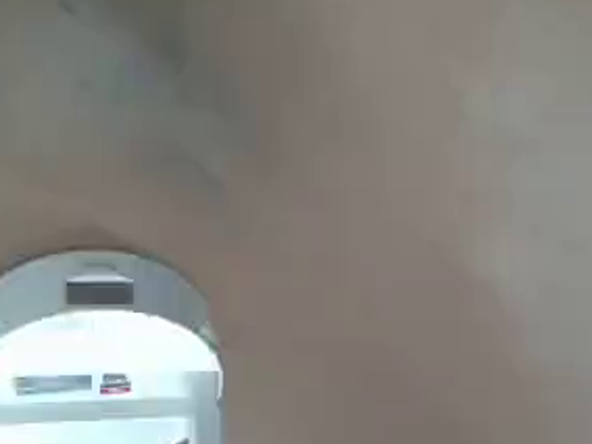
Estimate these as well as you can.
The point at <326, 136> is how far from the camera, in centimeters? 33.8 centimeters.
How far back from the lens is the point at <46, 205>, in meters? 0.329 meters.
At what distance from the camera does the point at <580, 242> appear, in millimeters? 417 millimeters.
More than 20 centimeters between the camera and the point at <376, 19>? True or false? True.
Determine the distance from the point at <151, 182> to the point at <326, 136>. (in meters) 0.074 meters.
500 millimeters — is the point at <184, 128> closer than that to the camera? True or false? True.
